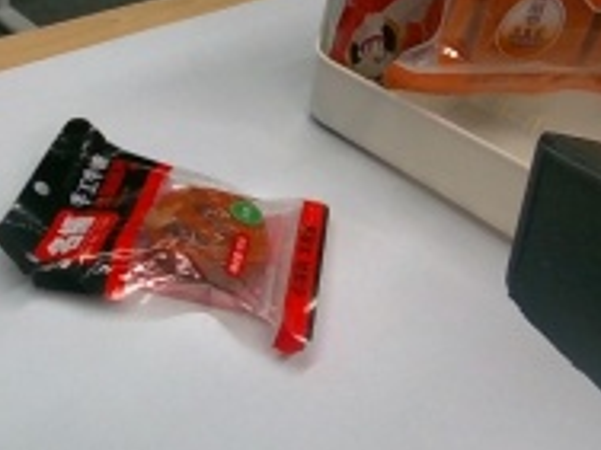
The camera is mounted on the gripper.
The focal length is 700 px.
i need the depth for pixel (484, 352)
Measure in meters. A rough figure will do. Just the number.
0.35
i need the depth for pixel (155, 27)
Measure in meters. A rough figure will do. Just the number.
0.56
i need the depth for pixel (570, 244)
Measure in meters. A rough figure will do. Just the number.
0.09
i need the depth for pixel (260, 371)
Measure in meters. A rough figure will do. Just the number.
0.31
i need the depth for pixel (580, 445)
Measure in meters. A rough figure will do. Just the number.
0.32
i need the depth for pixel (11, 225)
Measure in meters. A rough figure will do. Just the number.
0.31
